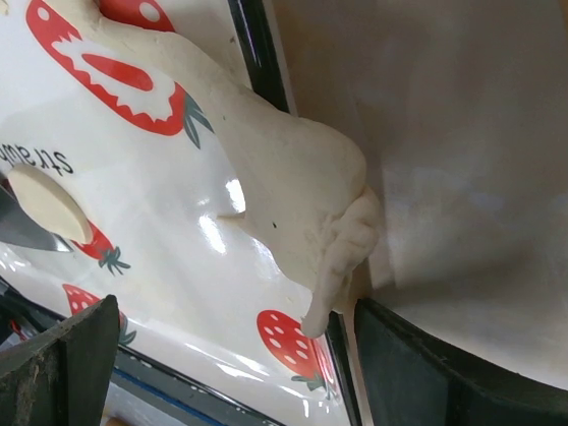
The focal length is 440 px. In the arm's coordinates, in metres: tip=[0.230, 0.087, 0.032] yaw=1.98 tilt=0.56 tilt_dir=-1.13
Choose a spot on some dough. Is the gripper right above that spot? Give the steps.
Dough: at (46, 200)
Going straight down, the gripper lands at: (265, 268)
Error right in the picture ≈ -0.123 m
Error up in the picture ≈ -0.027 m (measured parallel to the ground, though from here the point appears above the landing spot)
Picture right, in the arm's axes = (cos(yaw), sin(yaw)) = (cos(1.98), sin(1.98)) = (-0.398, 0.917)
Picture up, in the arm's axes = (-sin(yaw), cos(yaw)) = (-0.917, -0.398)
Move = error right × picture right + error up × picture up = -0.123 × (-0.398, 0.917) + (-0.027) × (-0.917, -0.398) = (0.074, -0.102) m
Goal = tip + move = (0.230, 0.087) + (0.074, -0.102) = (0.304, -0.015) m
Length of the move = √(0.074² + (-0.102)²) = 0.126 m
Lined up (within 0.02 m)? 0.126 ≥ 0.02, so no
